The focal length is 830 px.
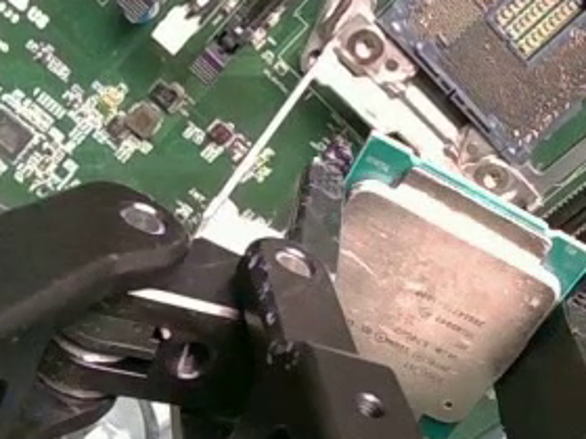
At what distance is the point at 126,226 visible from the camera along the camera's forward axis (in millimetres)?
108

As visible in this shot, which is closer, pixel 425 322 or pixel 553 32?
pixel 425 322

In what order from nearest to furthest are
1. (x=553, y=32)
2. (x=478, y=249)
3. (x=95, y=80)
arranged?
1. (x=478, y=249)
2. (x=553, y=32)
3. (x=95, y=80)

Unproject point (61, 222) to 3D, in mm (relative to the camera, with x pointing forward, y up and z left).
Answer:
(103, -1, 27)

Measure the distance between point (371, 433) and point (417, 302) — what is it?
0.063m

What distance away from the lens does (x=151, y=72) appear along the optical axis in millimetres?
220

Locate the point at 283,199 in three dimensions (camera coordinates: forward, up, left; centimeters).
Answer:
(23.0, 0.5, 0.2)

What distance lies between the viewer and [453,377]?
0.149 m

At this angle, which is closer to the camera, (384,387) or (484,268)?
(384,387)

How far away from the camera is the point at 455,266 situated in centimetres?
14.0

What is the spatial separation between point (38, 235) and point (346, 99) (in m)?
0.115

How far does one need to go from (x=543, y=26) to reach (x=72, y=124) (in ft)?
0.402

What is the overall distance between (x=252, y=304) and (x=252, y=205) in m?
0.123

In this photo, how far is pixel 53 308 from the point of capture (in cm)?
9.1

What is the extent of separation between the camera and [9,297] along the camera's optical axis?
87 millimetres

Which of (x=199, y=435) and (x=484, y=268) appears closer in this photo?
(x=199, y=435)

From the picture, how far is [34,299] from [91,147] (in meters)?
0.147

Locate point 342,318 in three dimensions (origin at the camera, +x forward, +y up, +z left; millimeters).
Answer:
(107, -13, -6)

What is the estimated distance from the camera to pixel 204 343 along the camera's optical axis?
4.44 inches

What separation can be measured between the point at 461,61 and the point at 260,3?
0.050 metres

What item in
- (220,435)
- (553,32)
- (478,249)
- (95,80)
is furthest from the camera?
(95,80)

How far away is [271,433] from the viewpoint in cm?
9.2

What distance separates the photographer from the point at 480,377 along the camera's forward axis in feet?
0.487
